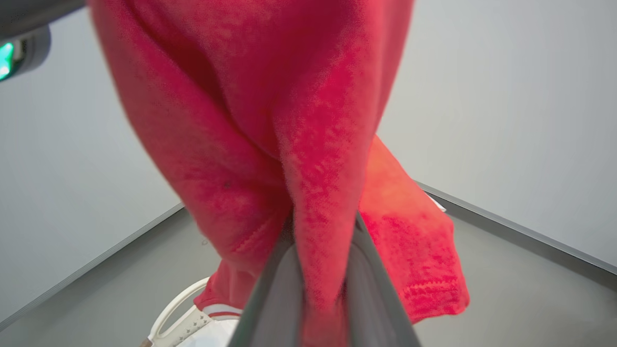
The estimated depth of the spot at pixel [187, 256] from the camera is 61.1 cm.
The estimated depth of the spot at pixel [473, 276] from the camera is 56.2 cm.
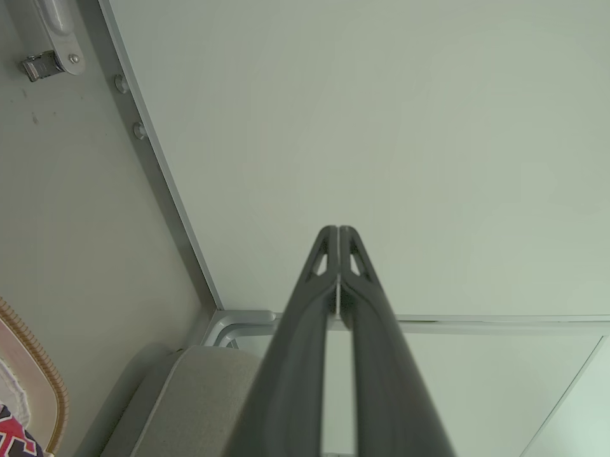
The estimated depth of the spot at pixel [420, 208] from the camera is 65.3 cm.
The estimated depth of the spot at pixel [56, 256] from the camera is 54.5 cm.
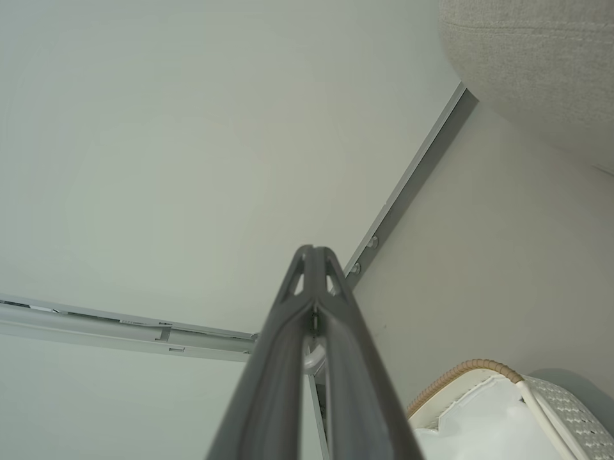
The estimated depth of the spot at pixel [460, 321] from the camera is 57.6 cm.
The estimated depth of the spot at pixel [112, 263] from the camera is 71.4 cm.
